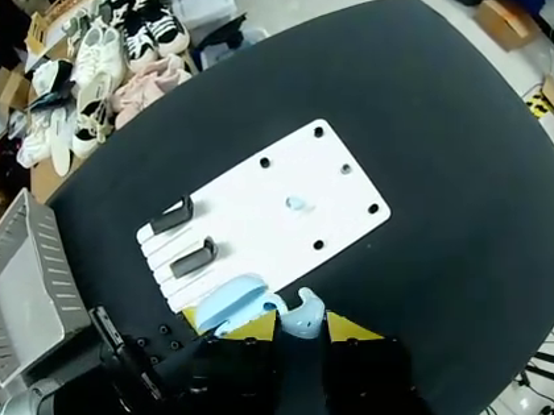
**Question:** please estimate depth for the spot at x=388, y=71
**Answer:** Maybe 37.7 centimeters.

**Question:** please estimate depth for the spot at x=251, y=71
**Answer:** Maybe 39.6 centimeters.

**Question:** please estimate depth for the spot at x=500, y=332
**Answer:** Maybe 27.8 centimeters.

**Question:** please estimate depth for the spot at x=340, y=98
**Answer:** Maybe 37.2 centimeters.

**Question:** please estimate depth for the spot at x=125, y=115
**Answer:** Maybe 61.8 centimeters.

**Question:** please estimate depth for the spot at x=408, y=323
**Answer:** Maybe 30.0 centimeters.

